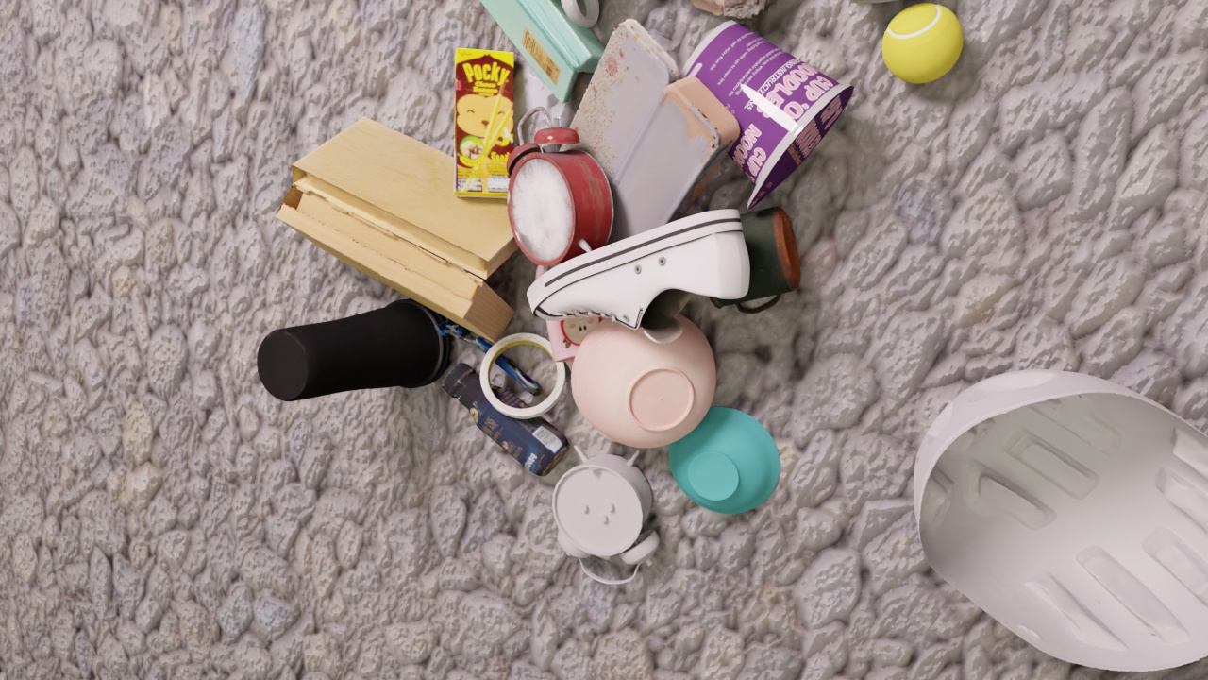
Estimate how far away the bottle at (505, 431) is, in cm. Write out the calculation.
Edge pixels: (450, 372), (558, 463)
True size across the line of sight: about 16.1 cm
Size in the image = sqrt((558 - 450)^2 + (463 - 372)^2) = 141 px
Focal length: about 870 px
Depth = focal length * true size / size in the image = 870 * 16.1 / 141 = 99.3 cm
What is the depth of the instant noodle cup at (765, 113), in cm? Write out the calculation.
Edge pixels: (842, 85), (747, 207)
True size across the line of sight: about 14.0 cm
Size in the image = sqrt((842 - 747)^2 + (207 - 85)^2) = 155 px
Depth = focal length * true size / size in the image = 870 * 14.0 / 155 = 78.6 cm
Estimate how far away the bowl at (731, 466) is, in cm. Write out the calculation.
Edge pixels: (668, 460), (780, 460)
True size across the line of sight: about 11.7 cm
Size in the image = 780 - 668 = 112 px
Depth = focal length * true size / size in the image = 870 * 11.7 / 112 = 90.9 cm
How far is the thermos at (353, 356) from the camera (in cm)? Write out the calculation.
Edge pixels: (256, 363), (452, 341)
True size across the line of sight: about 21.5 cm
Size in the image = sqrt((452 - 256)^2 + (363 - 341)^2) = 197 px
Depth = focal length * true size / size in the image = 870 * 21.5 / 197 = 94.9 cm
